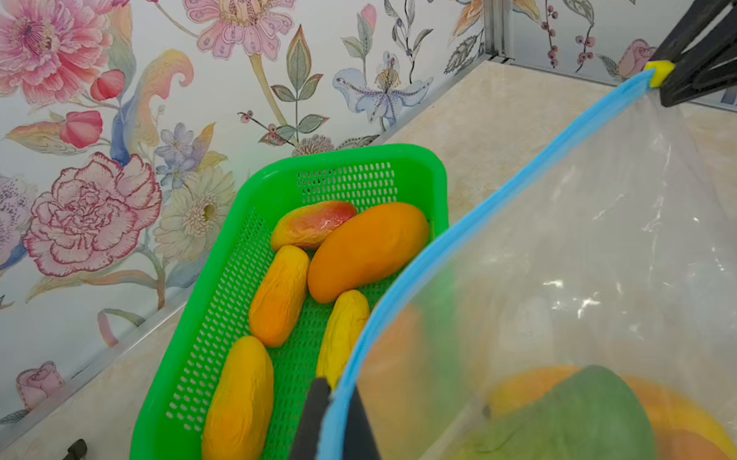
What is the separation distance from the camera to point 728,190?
499mm

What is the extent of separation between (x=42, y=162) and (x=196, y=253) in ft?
0.741

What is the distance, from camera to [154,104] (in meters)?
0.458

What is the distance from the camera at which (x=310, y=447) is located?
7.8cm

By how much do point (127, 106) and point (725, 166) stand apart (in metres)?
0.703

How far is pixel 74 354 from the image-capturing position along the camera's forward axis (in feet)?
1.729

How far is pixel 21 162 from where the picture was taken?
395 mm

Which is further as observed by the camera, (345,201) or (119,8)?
(345,201)

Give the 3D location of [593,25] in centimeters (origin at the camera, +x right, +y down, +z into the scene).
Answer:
(38.3, -33.1, 70.3)

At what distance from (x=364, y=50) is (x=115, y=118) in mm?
379

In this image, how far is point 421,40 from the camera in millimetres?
718

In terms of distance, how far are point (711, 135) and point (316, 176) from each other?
0.508 m

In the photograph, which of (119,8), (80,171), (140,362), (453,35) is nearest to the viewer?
(119,8)

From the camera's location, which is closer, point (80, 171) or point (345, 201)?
point (80, 171)

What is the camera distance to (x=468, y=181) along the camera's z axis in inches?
23.30

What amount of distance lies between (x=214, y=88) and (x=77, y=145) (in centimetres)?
16.7

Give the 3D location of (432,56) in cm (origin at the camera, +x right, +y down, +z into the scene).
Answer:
(11.8, -30.8, 75.4)

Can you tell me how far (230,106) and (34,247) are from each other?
27.0 cm

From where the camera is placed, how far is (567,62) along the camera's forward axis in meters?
0.780

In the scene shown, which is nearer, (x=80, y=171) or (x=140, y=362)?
(x=80, y=171)

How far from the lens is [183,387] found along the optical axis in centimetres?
38.7

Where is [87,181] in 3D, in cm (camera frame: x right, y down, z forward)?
(-32.1, -5.2, 44.5)

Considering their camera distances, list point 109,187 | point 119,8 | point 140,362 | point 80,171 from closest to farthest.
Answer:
point 119,8, point 80,171, point 109,187, point 140,362
